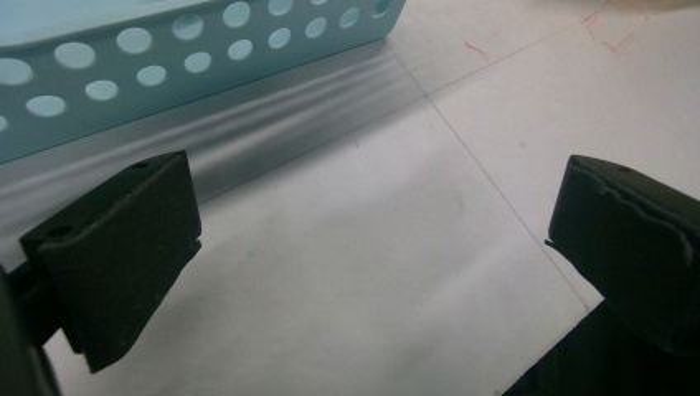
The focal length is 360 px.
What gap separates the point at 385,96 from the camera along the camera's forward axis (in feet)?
0.506

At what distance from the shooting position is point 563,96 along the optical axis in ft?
0.568

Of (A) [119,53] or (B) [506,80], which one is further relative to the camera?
(B) [506,80]

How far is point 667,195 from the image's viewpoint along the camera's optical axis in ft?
0.215

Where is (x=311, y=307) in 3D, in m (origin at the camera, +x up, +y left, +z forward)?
(-0.036, 0.013, 0.118)

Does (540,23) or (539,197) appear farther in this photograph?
(540,23)

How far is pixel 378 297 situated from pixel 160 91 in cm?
10.3

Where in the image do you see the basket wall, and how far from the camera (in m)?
[165,56], 0.109 m

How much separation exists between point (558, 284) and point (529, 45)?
12.1 cm

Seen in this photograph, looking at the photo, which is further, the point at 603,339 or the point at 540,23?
the point at 540,23

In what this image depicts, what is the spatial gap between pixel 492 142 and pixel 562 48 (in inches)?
3.09

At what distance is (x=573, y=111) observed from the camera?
17.1cm

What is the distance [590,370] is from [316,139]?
0.426 feet

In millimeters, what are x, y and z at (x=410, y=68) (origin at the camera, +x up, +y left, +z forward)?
(59, -27, 162)

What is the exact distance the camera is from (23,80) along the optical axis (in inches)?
3.65

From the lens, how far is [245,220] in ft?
0.410

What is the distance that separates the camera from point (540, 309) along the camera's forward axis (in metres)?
0.132

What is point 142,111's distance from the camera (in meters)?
0.127
